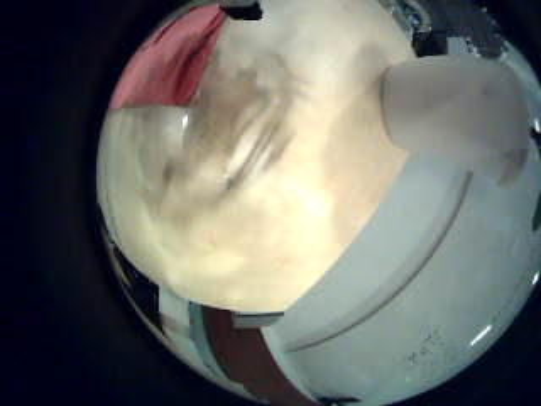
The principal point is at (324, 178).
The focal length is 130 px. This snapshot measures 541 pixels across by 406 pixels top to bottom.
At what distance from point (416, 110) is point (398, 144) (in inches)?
3.27

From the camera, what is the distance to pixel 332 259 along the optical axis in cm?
25.6

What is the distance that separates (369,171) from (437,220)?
558mm

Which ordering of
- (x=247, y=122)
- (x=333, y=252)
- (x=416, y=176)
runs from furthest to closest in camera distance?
(x=416, y=176)
(x=333, y=252)
(x=247, y=122)

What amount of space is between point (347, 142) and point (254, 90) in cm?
12.6

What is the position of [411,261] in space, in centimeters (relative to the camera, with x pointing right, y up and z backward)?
(41.3, -39.2, -45.5)

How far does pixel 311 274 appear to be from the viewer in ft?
0.804

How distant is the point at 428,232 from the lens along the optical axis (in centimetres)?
46.2

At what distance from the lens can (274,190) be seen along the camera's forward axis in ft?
0.462

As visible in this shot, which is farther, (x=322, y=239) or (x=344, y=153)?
(x=322, y=239)

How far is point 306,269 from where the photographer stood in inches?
8.93

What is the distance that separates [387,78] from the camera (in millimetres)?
146

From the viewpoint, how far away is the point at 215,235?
118 mm

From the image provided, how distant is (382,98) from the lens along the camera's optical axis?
16.2 cm

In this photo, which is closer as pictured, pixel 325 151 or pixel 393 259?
pixel 325 151

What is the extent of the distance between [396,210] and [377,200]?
45.9cm

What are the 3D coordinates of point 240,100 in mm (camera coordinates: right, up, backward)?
(-78, 73, -92)

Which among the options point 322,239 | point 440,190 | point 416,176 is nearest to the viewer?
point 322,239

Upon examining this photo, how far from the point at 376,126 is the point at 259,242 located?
0.245 meters

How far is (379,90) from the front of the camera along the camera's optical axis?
16.2 cm

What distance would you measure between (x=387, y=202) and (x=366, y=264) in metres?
0.365

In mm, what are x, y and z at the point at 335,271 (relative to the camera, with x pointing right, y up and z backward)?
(67, -566, -665)

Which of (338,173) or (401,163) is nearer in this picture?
(338,173)
